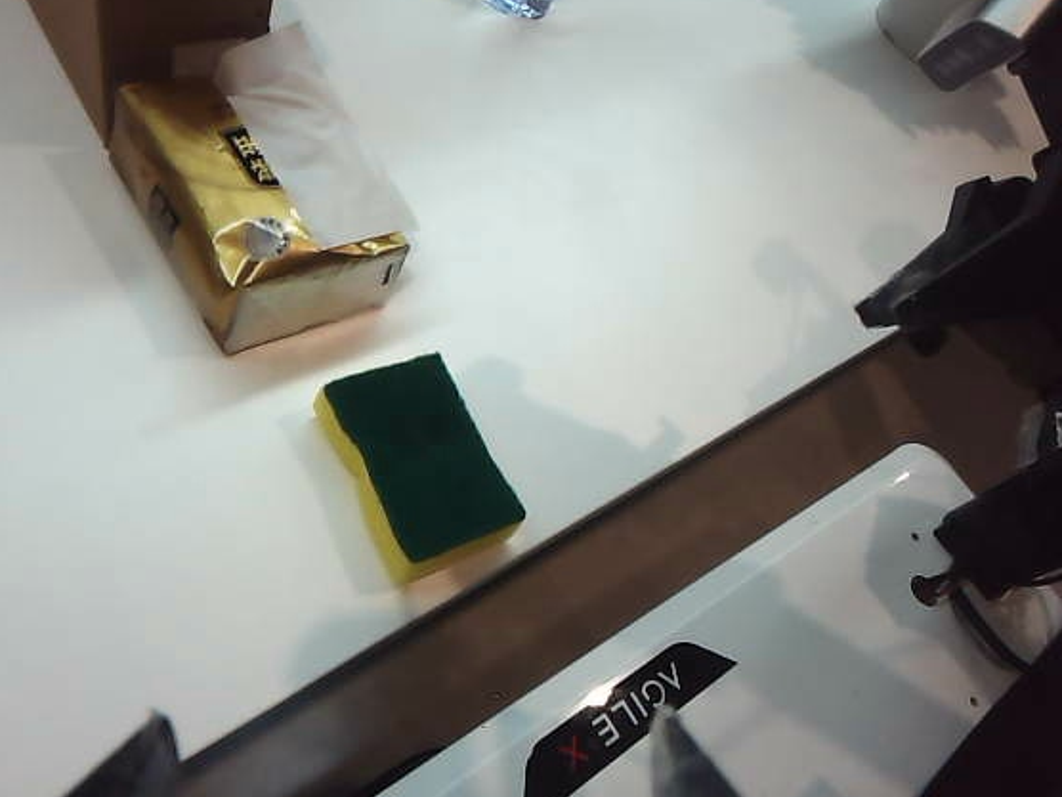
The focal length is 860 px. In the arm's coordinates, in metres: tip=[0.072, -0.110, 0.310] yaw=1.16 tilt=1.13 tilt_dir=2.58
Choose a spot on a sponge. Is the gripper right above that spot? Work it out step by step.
Sponge: at (421, 463)
Going straight down, the gripper lands: below the picture
Offset right in the picture: about 0.052 m
Offset up in the picture: about 0.194 m
Picture right, in the arm's axes = (cos(yaw), sin(yaw)) = (cos(1.16), sin(1.16)) = (0.399, 0.917)
Picture up, in the arm's axes = (-sin(yaw), cos(yaw)) = (-0.917, 0.399)
Move = offset right * picture right + offset up * picture up = 0.052 * (0.399, 0.917) + 0.194 * (-0.917, 0.399) = (-0.157, 0.125) m
Goal = tip + move = (0.072, -0.110) + (-0.157, 0.125) = (-0.085, 0.015) m
Length of the move = sqrt((-0.157)^2 + 0.125^2) = 0.201 m
Lined up (within 0.02 m)? 0.201 >= 0.02, so no
